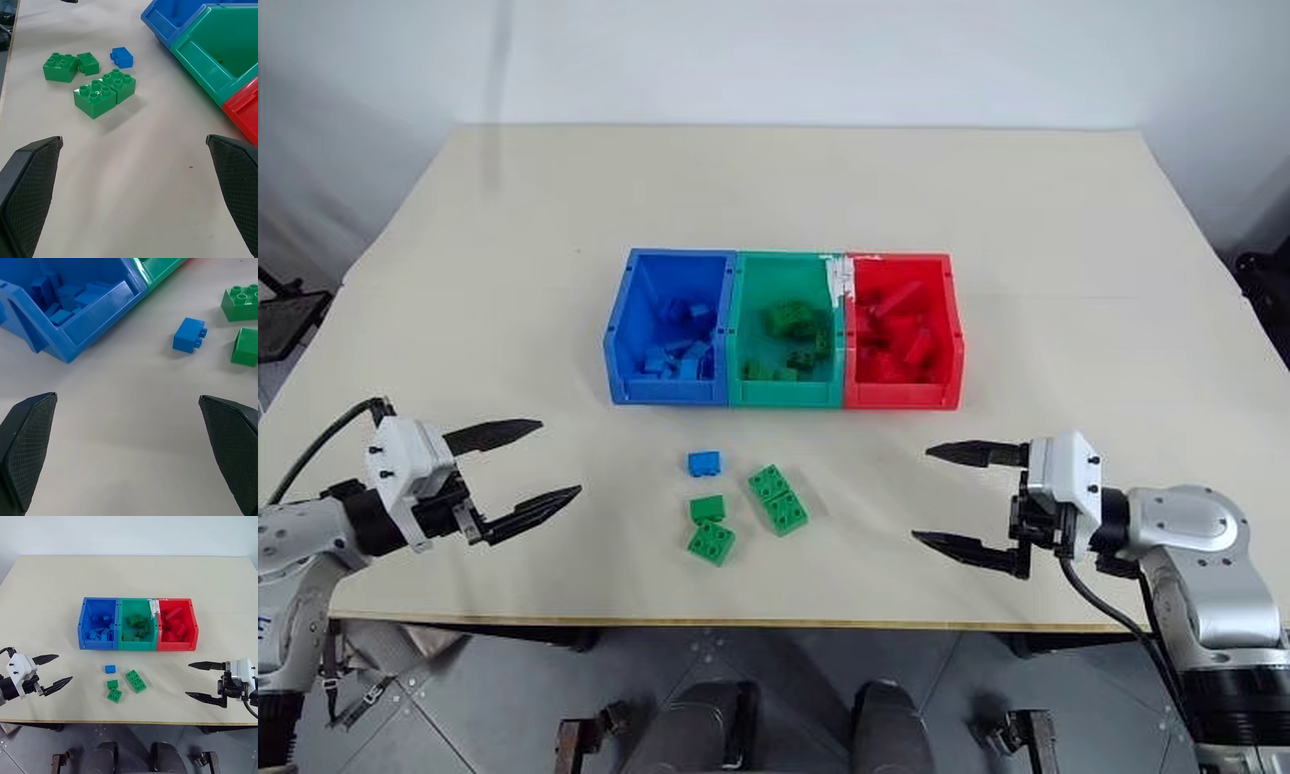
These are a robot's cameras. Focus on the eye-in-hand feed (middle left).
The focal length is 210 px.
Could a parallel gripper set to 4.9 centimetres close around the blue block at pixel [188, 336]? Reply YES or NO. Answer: YES.
